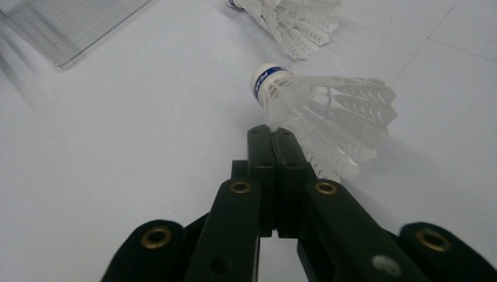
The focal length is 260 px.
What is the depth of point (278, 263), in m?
0.139
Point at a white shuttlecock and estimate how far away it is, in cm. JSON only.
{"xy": [319, 112], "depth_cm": 13.5}
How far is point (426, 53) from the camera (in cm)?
18.8
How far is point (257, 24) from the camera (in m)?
0.231
